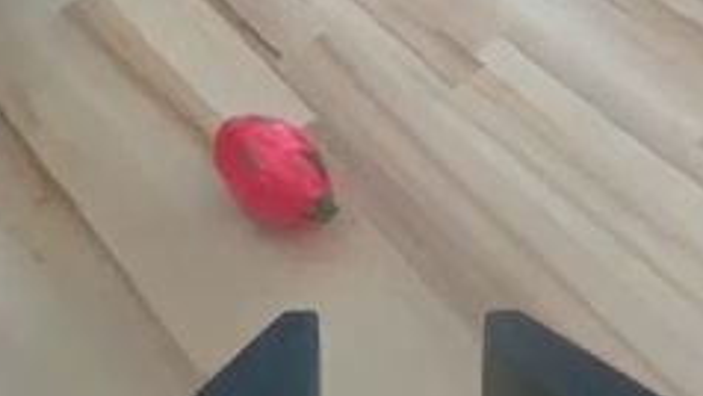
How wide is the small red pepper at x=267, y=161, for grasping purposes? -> 4.7 cm
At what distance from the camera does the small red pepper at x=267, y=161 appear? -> 46.2 cm
